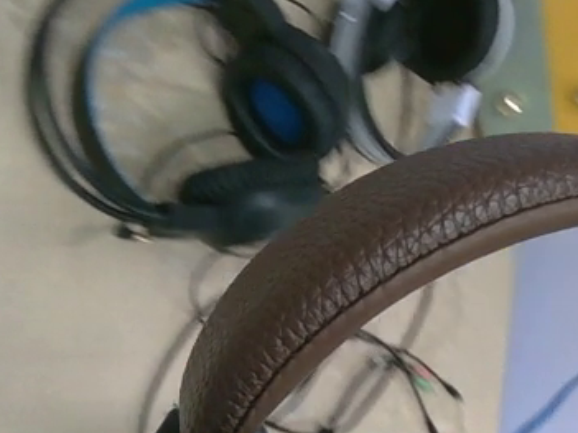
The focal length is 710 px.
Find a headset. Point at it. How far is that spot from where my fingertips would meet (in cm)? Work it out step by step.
Where the fingertips would meet: at (222, 422), depth ≈ 14.8 cm
Headset: at (285, 89), depth ≈ 46.7 cm
Ahead = object depth − fingertip depth = 46.7 − 14.8 = 31.9 cm
Right of the fingertips ≈ 2.5 cm
Down from the fingertips ≈ -16.6 cm
Straight-line distance = √(ahead² + right² + down²) = √(31.9² + 2.5² + (-16.6)²) = 36.0 cm
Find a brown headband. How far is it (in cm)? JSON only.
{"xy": [473, 196], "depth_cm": 10.0}
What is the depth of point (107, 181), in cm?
42.5
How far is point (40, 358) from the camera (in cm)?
45.4
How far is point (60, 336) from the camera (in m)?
0.461
